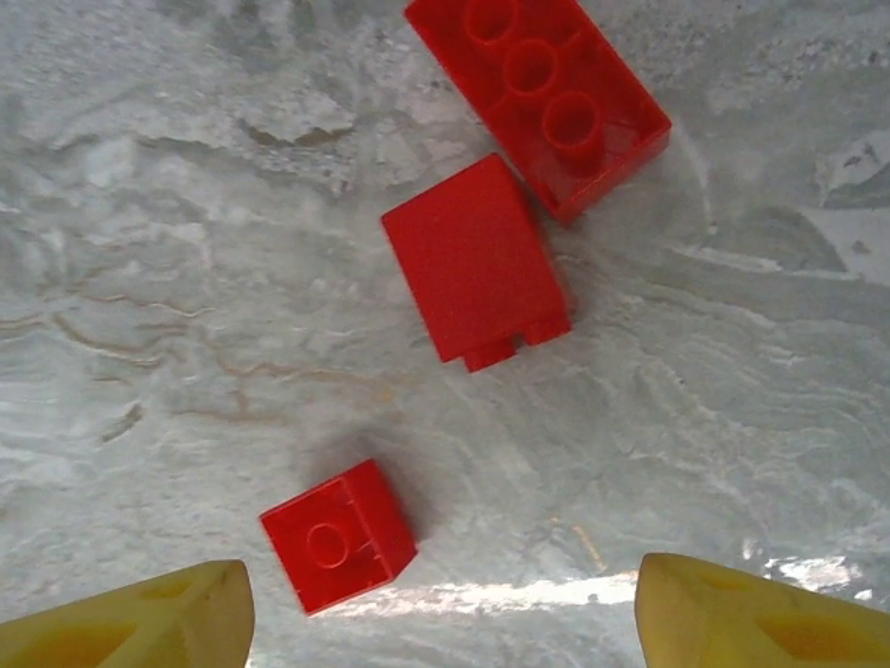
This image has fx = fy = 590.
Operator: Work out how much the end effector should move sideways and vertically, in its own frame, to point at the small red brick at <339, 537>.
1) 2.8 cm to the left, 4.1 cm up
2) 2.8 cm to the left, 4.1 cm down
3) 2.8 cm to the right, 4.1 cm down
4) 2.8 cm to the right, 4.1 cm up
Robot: 2)
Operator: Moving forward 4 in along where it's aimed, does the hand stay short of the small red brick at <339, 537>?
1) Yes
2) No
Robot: 2)
